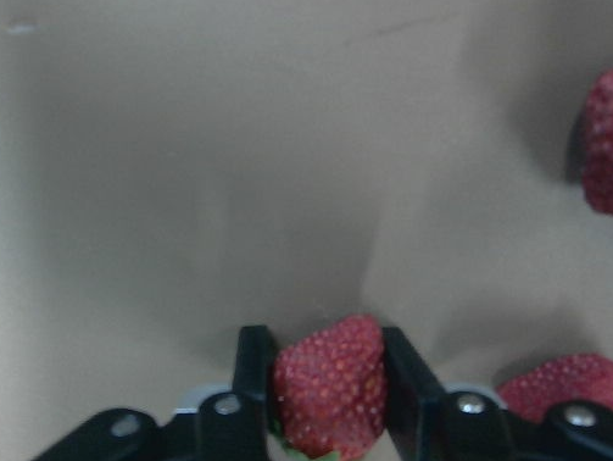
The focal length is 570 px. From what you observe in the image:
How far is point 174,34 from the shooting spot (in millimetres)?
118

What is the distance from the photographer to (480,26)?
11.5 cm

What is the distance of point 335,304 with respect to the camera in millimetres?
146

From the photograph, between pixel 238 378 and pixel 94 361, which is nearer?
pixel 238 378

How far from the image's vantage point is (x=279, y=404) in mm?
132

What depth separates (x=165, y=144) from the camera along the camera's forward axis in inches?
5.08

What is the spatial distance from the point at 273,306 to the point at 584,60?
9.0cm

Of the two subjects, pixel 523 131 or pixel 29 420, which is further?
pixel 29 420

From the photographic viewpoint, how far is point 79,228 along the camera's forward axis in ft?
0.459

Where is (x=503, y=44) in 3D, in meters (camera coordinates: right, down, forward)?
(0.040, -0.037, 0.116)

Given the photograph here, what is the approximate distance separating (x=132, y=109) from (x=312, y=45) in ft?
0.139

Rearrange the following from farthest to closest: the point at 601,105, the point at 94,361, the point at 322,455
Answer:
the point at 94,361, the point at 322,455, the point at 601,105

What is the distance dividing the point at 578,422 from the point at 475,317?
0.144 ft

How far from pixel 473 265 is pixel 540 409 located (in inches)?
1.47

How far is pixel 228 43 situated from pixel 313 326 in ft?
0.242

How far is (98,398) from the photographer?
16.5 centimetres

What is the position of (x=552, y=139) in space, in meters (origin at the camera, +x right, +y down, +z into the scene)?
(0.053, -0.020, 0.124)

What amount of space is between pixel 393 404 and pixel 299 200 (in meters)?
0.053

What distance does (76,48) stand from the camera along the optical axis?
120 mm

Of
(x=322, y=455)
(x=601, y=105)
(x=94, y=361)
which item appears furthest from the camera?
(x=94, y=361)

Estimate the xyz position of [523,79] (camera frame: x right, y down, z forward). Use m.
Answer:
(0.045, -0.031, 0.119)

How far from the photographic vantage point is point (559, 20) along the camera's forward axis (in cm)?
11.4

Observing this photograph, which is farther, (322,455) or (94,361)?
(94,361)
